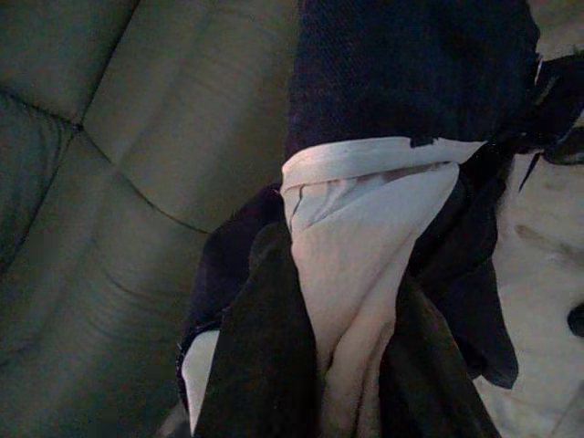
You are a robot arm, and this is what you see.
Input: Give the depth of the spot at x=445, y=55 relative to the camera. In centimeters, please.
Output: 7.9 cm
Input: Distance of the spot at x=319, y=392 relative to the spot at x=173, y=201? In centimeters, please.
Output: 58.9 cm
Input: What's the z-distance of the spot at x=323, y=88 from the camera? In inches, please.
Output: 2.6 in
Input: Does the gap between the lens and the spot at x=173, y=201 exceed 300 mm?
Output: Yes
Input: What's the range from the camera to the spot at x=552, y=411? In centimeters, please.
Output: 61.7 cm
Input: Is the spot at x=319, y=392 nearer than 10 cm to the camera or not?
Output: Yes
